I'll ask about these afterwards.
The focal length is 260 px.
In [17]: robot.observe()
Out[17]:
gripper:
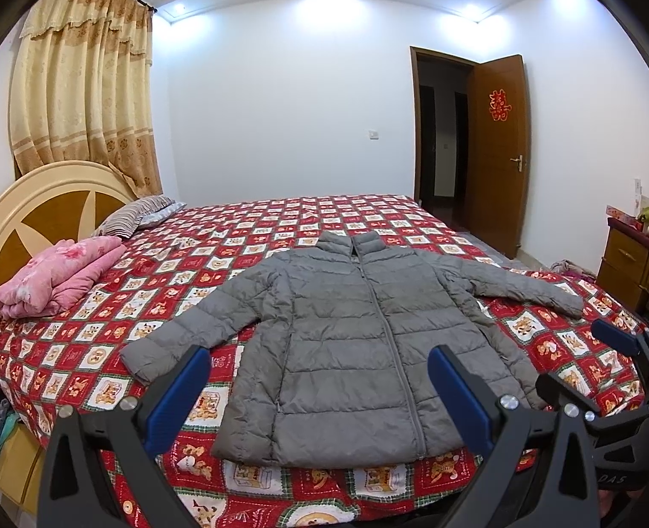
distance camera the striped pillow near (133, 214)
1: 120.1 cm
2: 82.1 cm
1
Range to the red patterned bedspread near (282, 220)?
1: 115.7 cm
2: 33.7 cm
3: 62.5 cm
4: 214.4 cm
1
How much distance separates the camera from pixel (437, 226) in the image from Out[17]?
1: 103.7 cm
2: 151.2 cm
1
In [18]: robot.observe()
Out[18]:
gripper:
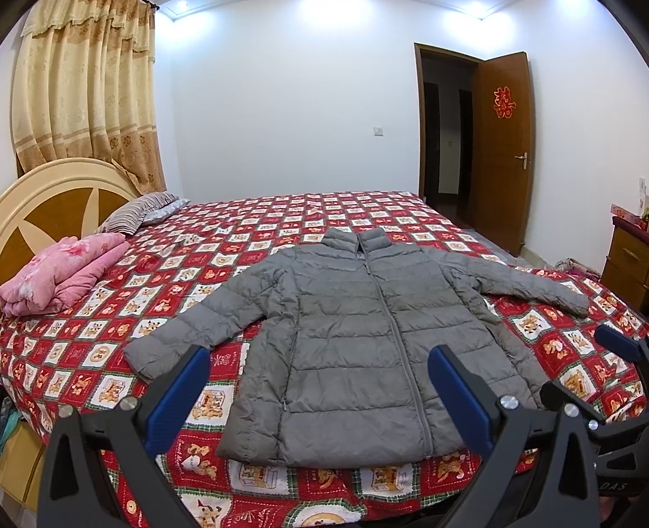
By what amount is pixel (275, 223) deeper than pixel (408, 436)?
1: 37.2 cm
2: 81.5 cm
2
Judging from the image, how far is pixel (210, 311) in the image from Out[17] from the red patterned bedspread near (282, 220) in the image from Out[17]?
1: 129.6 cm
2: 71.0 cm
2
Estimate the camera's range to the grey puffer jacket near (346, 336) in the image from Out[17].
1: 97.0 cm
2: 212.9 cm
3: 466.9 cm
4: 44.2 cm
4
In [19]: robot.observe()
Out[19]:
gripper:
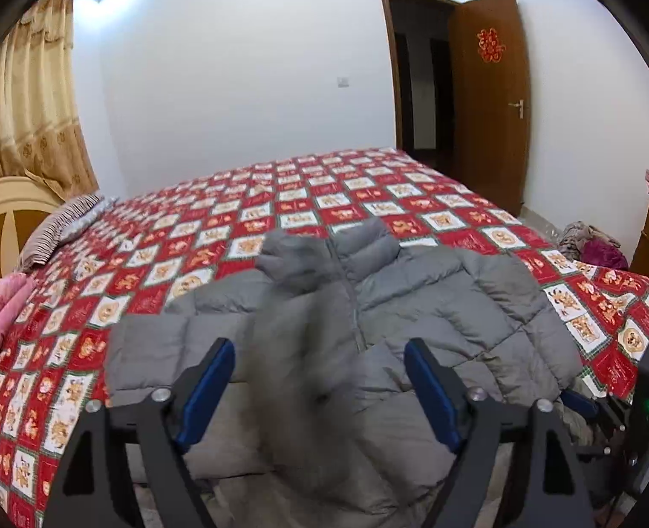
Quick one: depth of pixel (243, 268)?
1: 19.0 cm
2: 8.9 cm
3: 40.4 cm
3
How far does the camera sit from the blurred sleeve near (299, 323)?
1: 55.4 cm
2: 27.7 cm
2
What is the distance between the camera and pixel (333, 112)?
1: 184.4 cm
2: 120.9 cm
1
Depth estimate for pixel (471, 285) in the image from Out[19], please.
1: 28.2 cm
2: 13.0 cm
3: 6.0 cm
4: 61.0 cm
1
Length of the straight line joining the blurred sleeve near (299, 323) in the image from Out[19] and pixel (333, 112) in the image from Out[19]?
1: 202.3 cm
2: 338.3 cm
1
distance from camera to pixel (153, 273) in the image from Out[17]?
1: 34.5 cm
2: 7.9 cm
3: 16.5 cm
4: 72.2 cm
4
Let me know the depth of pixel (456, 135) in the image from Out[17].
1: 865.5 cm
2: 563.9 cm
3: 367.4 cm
3
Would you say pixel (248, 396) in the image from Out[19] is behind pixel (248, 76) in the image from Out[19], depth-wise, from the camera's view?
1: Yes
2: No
2
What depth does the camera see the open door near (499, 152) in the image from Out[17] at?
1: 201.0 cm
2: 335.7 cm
1
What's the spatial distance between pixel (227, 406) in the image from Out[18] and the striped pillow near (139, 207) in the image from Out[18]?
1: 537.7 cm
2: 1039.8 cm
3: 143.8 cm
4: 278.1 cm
3
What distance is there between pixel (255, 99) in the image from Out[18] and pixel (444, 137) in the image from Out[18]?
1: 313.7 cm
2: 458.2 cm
1
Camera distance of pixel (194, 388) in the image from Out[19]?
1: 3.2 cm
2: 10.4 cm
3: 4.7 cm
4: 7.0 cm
4
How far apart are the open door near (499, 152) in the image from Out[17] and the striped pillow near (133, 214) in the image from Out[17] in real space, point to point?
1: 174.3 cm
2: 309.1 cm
2
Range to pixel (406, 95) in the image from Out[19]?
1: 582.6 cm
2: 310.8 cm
2
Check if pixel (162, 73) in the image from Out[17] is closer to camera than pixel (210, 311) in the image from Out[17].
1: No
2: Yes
1
